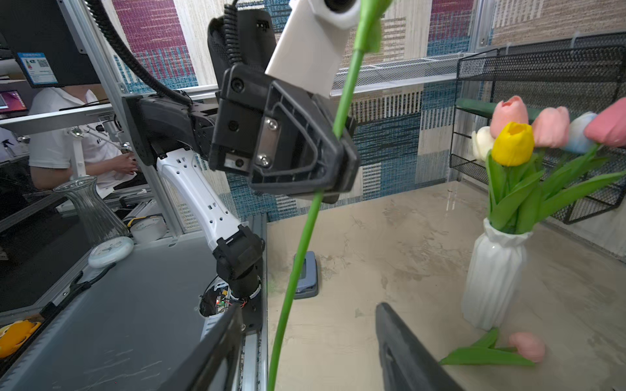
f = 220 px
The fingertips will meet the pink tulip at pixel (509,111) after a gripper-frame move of 9 in to the right, 2 in up and 8 in forward.
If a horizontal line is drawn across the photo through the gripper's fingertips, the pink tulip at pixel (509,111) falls above it.
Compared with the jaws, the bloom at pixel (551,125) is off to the right.
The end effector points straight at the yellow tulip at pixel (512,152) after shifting 9 in to the right and 1 in up.
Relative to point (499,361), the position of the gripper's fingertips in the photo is higher.
